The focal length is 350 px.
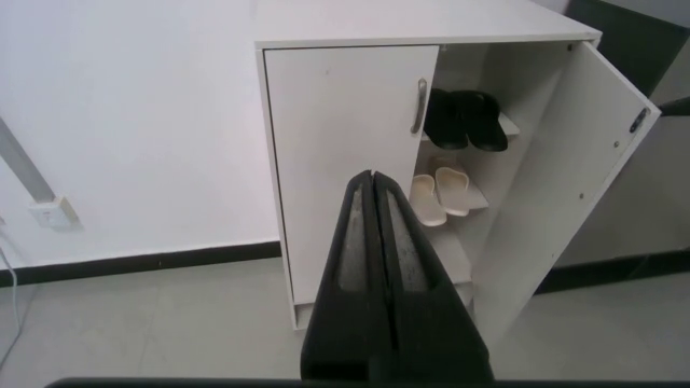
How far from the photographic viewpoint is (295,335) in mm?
1064

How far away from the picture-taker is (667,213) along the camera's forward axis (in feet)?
3.34

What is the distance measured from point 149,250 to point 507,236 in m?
1.08

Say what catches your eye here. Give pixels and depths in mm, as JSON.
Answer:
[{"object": "cabinet", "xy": [345, 119], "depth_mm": 593}, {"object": "open door", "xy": [598, 171], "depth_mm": 603}]

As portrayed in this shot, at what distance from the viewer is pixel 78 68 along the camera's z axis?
0.76 m

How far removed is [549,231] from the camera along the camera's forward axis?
74.4 cm

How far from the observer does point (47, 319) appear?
3.517ft

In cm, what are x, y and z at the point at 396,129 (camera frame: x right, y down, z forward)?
(9.5, -12.2, 62.9)

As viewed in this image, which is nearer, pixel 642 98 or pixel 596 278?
pixel 642 98

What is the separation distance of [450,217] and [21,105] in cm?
118.8

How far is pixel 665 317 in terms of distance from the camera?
1.17m

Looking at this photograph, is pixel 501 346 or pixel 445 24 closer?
pixel 445 24

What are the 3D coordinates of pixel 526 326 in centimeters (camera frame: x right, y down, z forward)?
(58.8, 40.9, 112.1)

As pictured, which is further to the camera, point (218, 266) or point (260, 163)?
point (218, 266)

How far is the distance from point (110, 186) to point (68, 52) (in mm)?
362

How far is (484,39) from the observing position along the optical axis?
0.55m

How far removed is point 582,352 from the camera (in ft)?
3.52

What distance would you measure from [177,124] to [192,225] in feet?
1.19
